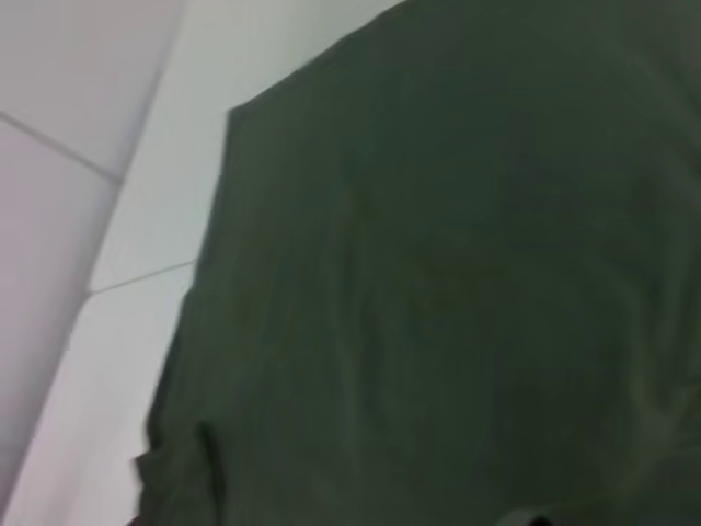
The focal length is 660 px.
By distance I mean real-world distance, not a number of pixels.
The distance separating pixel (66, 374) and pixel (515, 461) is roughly 0.64 metres.
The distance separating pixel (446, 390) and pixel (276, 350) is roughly 0.18 metres.
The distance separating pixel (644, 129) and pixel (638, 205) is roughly 0.05 metres.
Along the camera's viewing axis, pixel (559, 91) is 0.44 metres out.
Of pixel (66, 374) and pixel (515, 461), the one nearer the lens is pixel (515, 461).
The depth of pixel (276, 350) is 0.54 metres.
